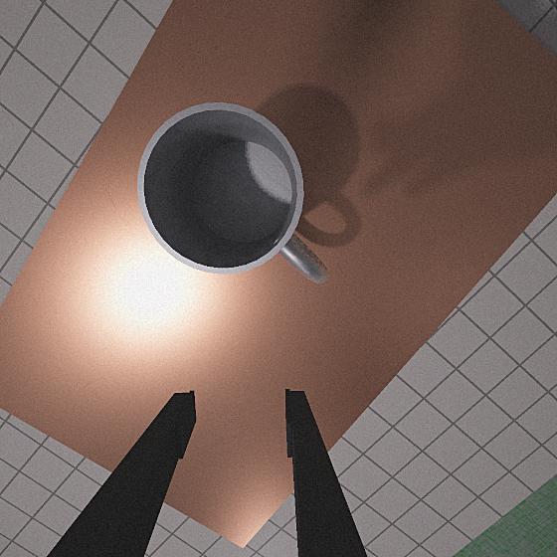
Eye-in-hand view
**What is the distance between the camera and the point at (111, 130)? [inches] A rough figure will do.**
Around 10 inches.

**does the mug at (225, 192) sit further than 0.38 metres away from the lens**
No.

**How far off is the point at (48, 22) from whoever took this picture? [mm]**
Around 236 millimetres.

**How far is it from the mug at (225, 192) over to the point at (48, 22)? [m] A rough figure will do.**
Around 0.16 metres.

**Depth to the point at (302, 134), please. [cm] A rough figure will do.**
Around 25 centimetres.

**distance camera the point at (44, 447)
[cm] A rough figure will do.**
Around 31 centimetres.

